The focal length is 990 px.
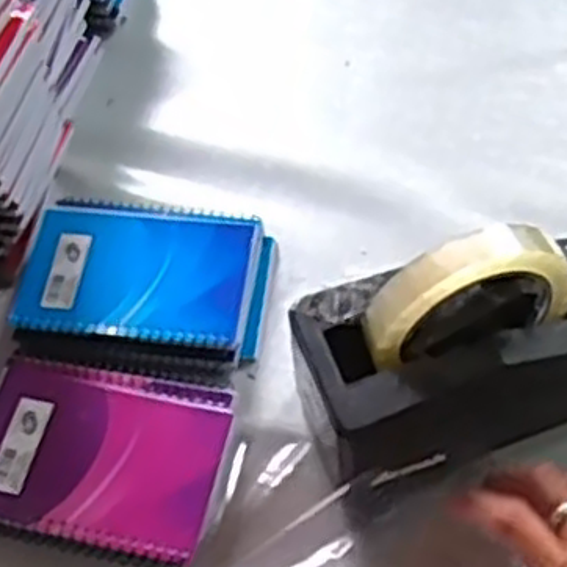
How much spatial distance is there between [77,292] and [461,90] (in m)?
0.29

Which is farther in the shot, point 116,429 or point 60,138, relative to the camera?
point 60,138

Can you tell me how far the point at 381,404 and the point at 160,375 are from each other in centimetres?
16.3

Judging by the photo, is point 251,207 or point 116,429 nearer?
point 116,429

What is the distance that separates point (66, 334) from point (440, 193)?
0.24 meters

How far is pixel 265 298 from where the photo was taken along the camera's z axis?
0.60 m

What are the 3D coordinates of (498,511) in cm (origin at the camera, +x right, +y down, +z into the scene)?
(9.4, 9.9, 44.9)

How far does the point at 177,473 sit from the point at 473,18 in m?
0.40

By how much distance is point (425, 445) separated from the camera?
1.643 ft

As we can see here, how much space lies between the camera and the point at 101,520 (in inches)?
20.16

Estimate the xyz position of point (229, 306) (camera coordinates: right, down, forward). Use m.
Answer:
(-0.031, 0.012, 0.571)

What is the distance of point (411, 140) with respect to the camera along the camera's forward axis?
2.138 feet

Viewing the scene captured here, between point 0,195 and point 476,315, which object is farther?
point 0,195

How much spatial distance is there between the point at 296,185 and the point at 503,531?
0.27m

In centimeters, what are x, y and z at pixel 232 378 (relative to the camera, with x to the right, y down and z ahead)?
(-2.9, 5.3, 57.2)

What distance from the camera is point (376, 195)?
0.63 m

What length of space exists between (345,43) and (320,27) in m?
0.02

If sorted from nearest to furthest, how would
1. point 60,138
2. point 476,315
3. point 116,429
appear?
point 476,315 < point 116,429 < point 60,138

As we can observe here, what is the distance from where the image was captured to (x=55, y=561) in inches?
20.65

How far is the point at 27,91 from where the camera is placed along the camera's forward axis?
22.65 inches

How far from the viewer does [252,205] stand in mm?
632

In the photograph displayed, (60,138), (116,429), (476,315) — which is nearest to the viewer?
(476,315)

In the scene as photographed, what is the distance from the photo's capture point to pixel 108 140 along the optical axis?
0.67 m
